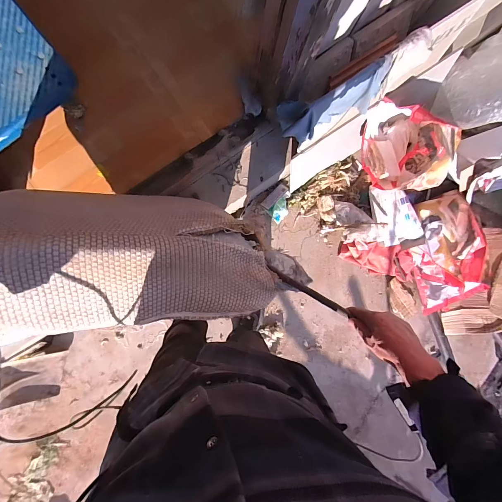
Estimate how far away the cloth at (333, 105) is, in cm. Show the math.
Opposite edges: (276, 117), (392, 64)
True span ≈ 39.0 cm
Apparent span = √((392 − 276)² + (117 − 64)²) = 128 px
Focal length ≈ 290 px
Depth = focal length × true span / apparent span = 290 × 39.0 / 128 = 88.4 cm
